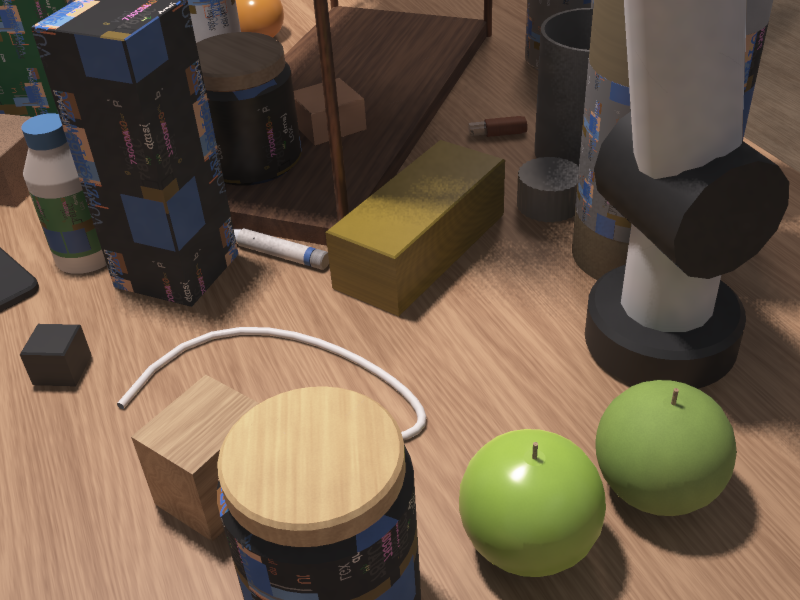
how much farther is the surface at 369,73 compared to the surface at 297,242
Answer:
18 centimetres.
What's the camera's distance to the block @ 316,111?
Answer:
78 centimetres.
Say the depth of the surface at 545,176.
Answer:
72 centimetres.
